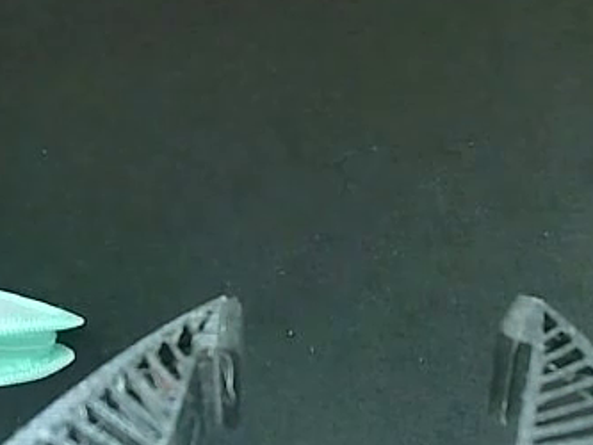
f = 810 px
The distance between the lens and point (125, 324) is 12.1 inches.
The distance from the camera to point (260, 378) is 11.5 inches.
The camera is separated from point (116, 223) by 12.8 inches.
Between point (260, 378) and point (524, 137), the distance is 5.2 inches.
From where the picture was taken, point (72, 294) is about 12.5 inches away.
The picture puts point (524, 137) at a depth of 12.1 inches.
As the crow flies, point (72, 294) to point (38, 38) is 5.1 inches.
